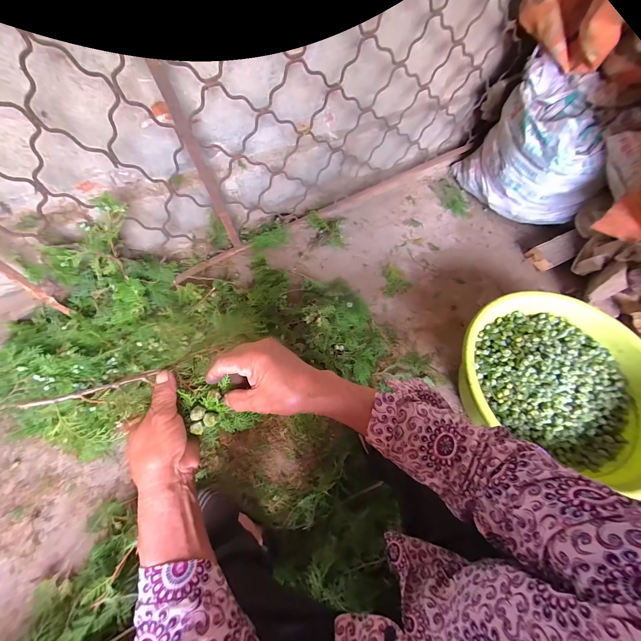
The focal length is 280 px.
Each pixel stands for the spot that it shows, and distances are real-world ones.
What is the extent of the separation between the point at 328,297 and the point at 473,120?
2.929 feet

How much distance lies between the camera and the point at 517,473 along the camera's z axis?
242 mm

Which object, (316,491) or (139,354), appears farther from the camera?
(139,354)

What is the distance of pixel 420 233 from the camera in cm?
102.5

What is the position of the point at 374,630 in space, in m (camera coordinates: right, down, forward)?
(0.058, 0.332, 0.295)

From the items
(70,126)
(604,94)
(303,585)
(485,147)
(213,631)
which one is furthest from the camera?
(485,147)

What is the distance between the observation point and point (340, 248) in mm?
988

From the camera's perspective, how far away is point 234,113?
2.417 feet

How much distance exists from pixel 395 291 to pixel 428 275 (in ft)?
0.436

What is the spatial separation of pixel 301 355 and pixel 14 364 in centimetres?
69.6

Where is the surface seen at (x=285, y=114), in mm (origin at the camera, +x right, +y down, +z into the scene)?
(-101, -586, 781)

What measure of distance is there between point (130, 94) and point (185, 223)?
329 mm

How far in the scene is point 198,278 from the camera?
847mm

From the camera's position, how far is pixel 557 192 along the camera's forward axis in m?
0.821

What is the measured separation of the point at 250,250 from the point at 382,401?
826 millimetres

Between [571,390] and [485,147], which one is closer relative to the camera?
[571,390]

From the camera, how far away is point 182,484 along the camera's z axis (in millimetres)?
264

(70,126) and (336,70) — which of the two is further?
(336,70)

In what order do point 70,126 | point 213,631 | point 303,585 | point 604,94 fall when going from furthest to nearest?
point 604,94, point 70,126, point 303,585, point 213,631

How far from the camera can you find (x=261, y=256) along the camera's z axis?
97.4 centimetres

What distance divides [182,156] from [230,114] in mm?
176

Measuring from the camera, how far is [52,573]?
0.578m

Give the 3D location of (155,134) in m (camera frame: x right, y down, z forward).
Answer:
(-0.422, -0.474, 0.702)
